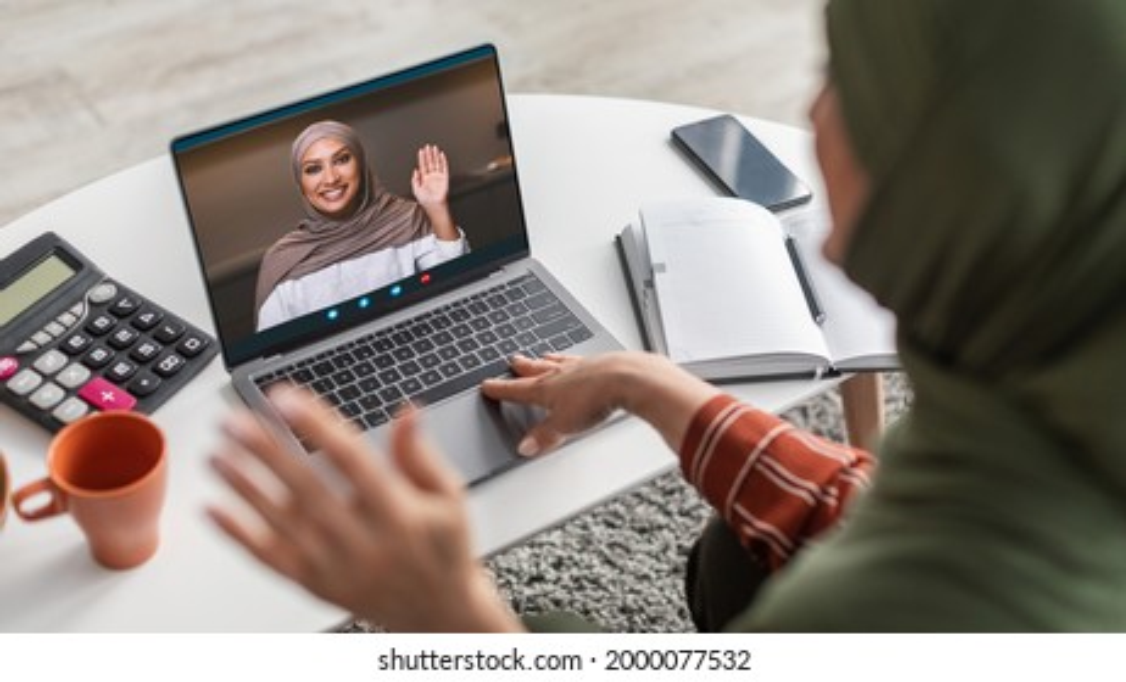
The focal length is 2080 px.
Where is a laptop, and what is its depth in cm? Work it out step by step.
Location: (366, 278)
Opposite edges: (244, 118), (537, 420)
Apparent size = √((537 - 244)² + (420 - 118)²) = 421 px
Physical size ≈ 32.3 cm
Distance = focal length × physical size / apparent size = 2080 × 32.3 / 421 = 159.6 cm
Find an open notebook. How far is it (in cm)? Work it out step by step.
Location: (749, 293)
Opposite edges: (617, 242), (895, 354)
Apparent size = √((895 - 617)² + (354 - 242)²) = 300 px
Physical size ≈ 23.7 cm
Distance = focal length × physical size / apparent size = 2080 × 23.7 / 300 = 164.3 cm
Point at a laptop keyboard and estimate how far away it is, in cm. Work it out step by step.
Location: (437, 351)
Opposite edges: (262, 388), (569, 310)
Apparent size = √((569 - 262)² + (388 - 310)²) = 317 px
Physical size ≈ 24.5 cm
Distance = focal length × physical size / apparent size = 2080 × 24.5 / 317 = 160.8 cm
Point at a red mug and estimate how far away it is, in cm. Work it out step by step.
Location: (106, 485)
Opposite edges: (96, 415), (115, 566)
Apparent size = √((115 - 96)² + (566 - 415)²) = 152 px
Physical size ≈ 10.5 cm
Distance = focal length × physical size / apparent size = 2080 × 10.5 / 152 = 143.7 cm
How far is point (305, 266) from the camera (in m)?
1.593
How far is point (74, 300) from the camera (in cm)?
161.9
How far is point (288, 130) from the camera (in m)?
1.553
